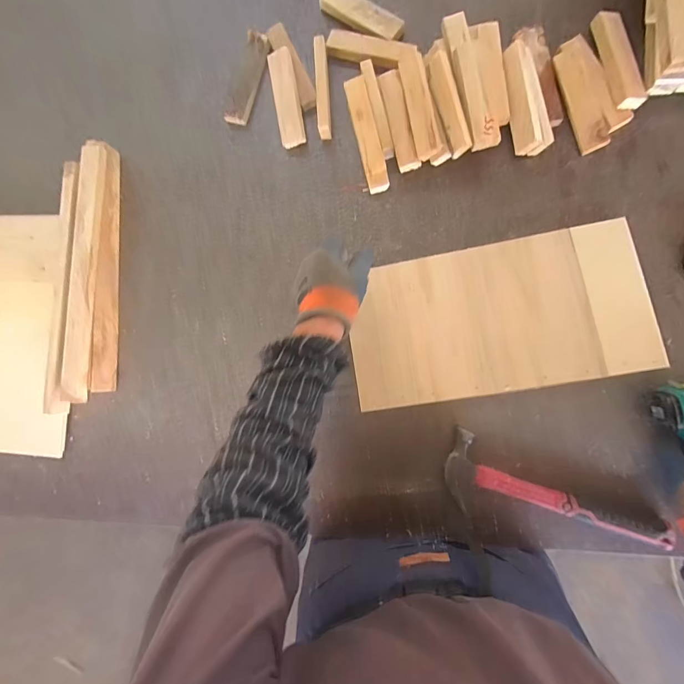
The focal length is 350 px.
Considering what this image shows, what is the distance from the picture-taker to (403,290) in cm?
57.3

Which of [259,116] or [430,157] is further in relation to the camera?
[259,116]

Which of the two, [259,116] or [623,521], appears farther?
[259,116]

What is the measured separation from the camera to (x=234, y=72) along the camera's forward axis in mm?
641

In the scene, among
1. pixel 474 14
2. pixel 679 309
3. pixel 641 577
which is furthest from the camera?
pixel 641 577

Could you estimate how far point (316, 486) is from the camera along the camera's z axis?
0.600 m

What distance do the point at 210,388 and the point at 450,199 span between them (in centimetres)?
51.8

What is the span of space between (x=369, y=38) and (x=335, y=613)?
2.765ft

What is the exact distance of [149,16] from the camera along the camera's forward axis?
2.241ft

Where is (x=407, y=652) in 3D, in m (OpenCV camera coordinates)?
(0.053, 0.248, 0.283)

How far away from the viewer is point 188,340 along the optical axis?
0.628 meters

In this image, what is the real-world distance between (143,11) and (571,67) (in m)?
0.779

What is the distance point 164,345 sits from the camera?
2.079 ft

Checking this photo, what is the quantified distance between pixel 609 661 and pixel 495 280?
1.576m

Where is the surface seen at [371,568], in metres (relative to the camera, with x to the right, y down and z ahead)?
(0.037, 0.289, 0.453)

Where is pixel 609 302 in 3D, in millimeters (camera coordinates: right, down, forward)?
(396, -58, 524)

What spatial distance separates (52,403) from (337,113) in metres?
0.700

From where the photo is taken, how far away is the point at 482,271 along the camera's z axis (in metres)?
0.552

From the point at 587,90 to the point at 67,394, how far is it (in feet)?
3.136

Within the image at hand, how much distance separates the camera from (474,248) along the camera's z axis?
56.2 cm

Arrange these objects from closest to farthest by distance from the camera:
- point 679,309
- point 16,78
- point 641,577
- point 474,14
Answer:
point 679,309
point 474,14
point 16,78
point 641,577

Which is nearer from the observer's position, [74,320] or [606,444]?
[606,444]

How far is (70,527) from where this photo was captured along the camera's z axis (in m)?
1.677
